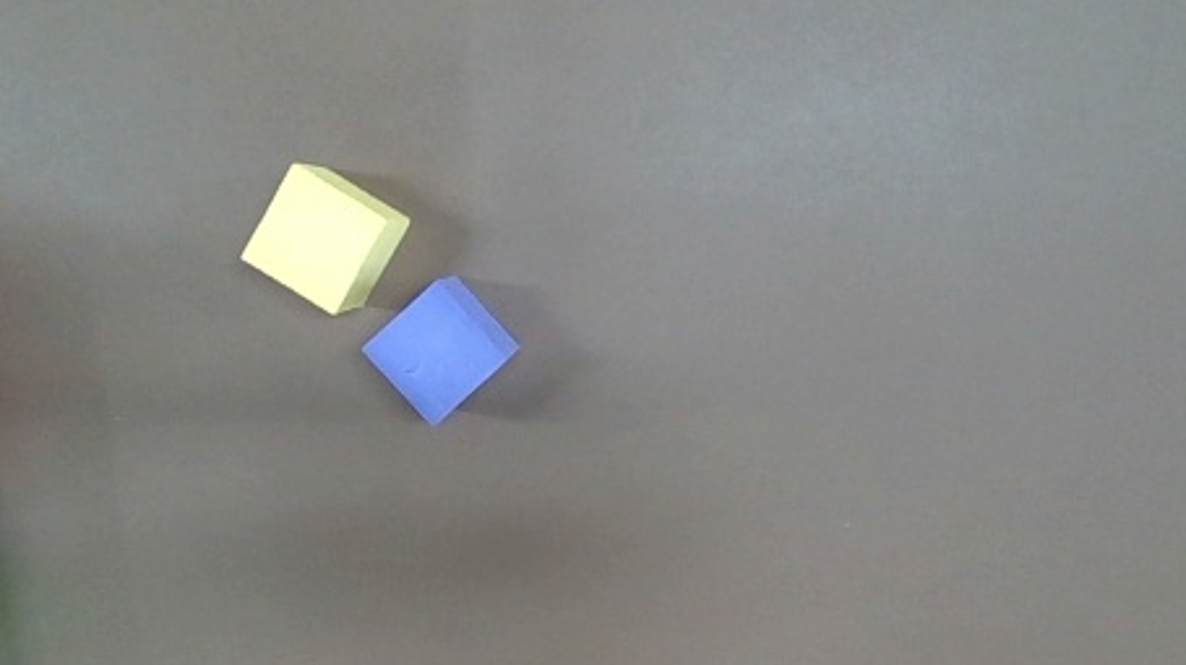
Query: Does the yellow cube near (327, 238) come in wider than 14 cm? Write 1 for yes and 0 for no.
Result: 0
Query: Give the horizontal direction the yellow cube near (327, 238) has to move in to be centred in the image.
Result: right
